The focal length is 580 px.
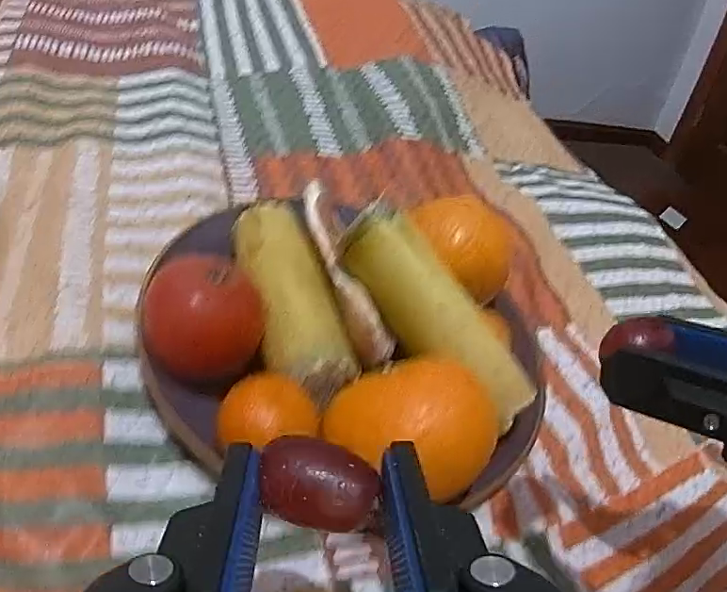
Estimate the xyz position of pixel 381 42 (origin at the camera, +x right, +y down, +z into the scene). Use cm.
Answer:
(2.0, -24.5, 52.4)

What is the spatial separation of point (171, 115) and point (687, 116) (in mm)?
2156

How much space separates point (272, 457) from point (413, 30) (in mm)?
545

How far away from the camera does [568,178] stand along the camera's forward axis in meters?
0.482

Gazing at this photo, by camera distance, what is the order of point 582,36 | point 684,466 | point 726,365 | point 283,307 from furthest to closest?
point 582,36 > point 684,466 > point 283,307 > point 726,365

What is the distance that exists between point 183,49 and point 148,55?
0.034m

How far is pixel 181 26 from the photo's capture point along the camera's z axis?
50.1cm

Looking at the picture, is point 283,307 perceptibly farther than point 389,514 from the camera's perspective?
Yes

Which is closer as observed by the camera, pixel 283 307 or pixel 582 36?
pixel 283 307

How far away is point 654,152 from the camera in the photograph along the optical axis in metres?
2.117

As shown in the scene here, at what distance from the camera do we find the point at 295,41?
20.07 inches

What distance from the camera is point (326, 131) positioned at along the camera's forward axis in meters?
0.430

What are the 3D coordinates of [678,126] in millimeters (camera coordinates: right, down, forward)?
(1249, -670, 1978)

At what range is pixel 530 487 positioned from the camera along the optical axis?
0.794 feet

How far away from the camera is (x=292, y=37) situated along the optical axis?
51.4 cm

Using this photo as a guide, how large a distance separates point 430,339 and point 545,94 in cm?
180.5

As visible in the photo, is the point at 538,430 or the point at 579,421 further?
the point at 579,421

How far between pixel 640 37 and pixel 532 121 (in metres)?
1.630

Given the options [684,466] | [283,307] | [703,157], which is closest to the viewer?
[283,307]

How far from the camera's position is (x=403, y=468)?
0.354 feet

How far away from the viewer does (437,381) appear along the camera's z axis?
7.74 inches

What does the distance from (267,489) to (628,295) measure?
0.326m

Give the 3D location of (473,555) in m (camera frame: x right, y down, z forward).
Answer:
(0.018, 0.040, 0.083)
